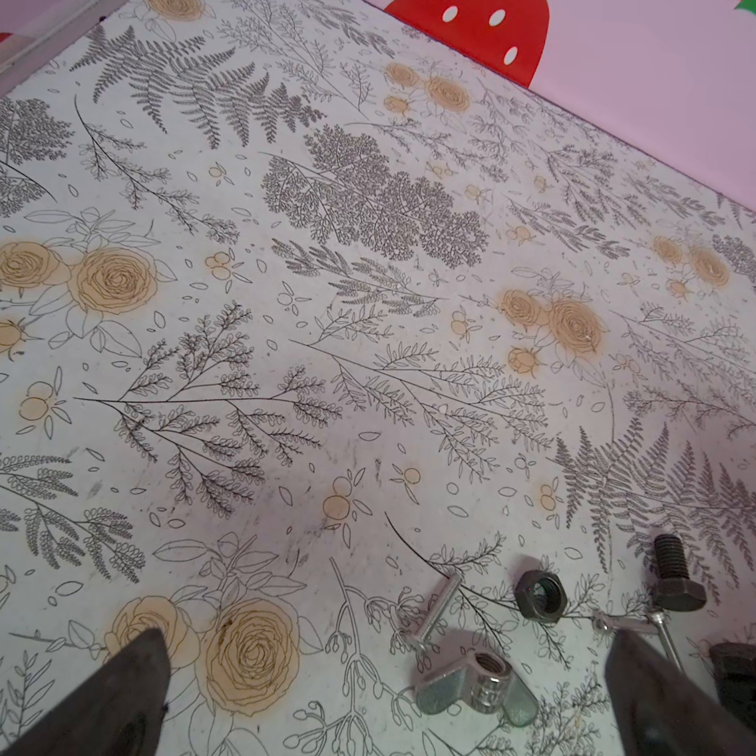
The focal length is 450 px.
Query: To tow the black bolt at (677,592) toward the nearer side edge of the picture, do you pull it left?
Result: no
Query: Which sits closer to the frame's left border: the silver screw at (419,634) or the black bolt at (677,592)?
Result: the silver screw
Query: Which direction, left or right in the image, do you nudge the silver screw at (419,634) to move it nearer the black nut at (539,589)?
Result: right
